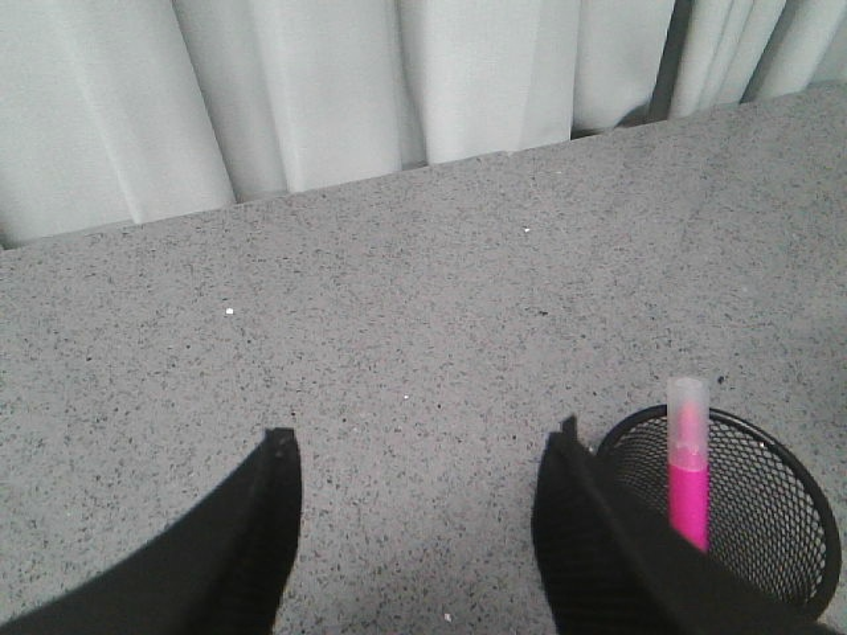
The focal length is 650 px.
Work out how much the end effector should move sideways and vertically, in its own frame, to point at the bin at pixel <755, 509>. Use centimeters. The gripper should go 13.5 centimeters right and 10.3 centimeters down.
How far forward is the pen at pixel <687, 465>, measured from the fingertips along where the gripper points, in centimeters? I'd say 8.3 centimeters.
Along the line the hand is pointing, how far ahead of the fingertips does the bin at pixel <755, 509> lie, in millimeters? Looks like 118 millimeters.
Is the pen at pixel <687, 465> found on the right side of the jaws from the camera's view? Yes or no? Yes.
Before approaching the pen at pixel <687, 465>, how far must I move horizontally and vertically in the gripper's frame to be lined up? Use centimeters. The alignment correction needed for the pen at pixel <687, 465> in the end effector's frame is 8.8 centimeters right and 5.7 centimeters down.
